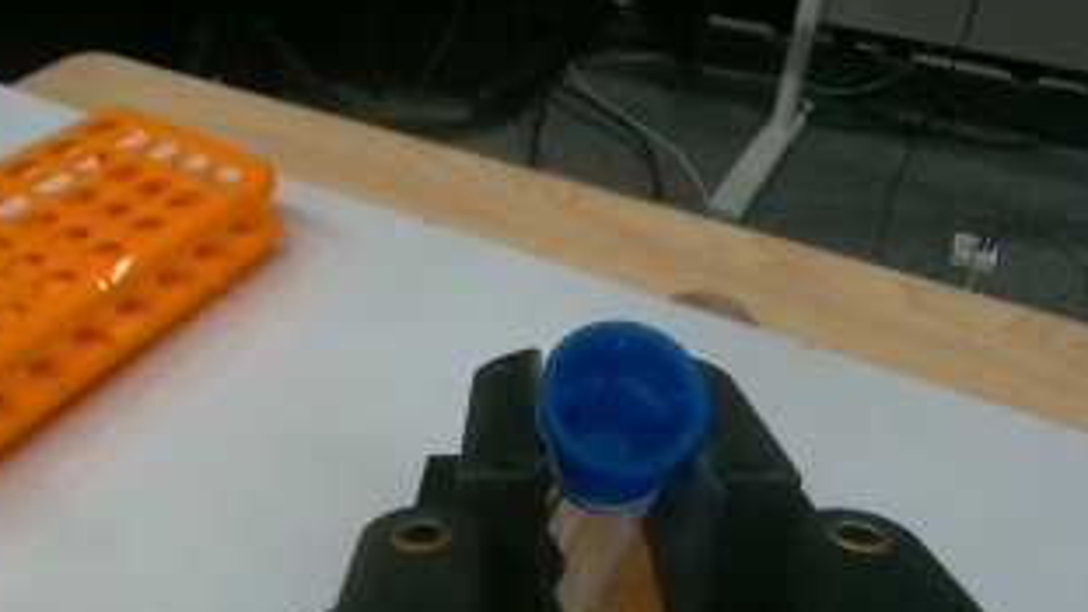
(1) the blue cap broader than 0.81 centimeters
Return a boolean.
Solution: true
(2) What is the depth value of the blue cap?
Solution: 9.5 centimeters
